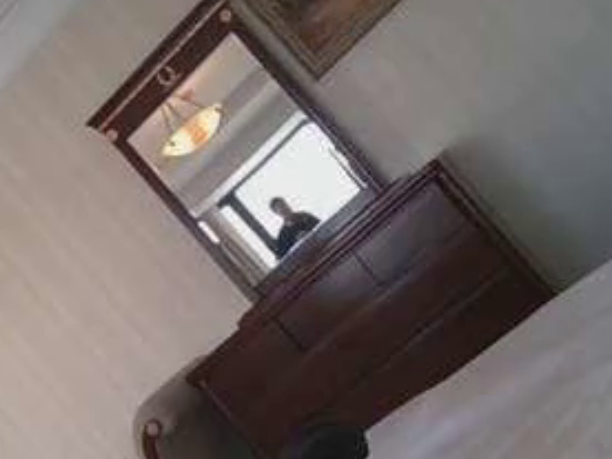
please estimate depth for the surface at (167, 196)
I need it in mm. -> ~3419 millimetres
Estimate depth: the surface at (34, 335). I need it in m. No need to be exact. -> ~3.69 metres
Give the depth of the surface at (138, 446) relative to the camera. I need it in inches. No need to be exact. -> ~112 inches
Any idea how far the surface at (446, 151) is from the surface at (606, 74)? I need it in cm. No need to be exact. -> ~60 centimetres
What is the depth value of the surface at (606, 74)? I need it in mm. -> ~3121 millimetres
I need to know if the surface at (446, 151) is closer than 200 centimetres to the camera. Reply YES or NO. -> NO
